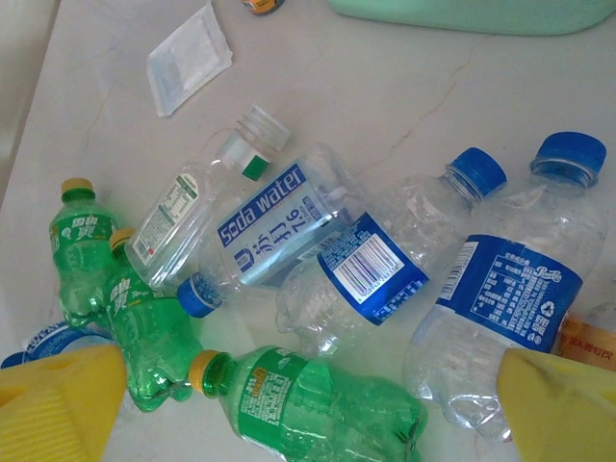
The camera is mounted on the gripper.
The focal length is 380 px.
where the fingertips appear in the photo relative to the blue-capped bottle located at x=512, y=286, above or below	below
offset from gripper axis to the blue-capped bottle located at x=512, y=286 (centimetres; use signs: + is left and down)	[-9.1, 2.6]
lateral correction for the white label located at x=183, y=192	left
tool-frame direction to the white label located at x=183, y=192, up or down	down
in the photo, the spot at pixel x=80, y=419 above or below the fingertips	below
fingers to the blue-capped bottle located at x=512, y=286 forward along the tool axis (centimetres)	7.2
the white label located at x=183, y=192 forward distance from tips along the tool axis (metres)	0.198
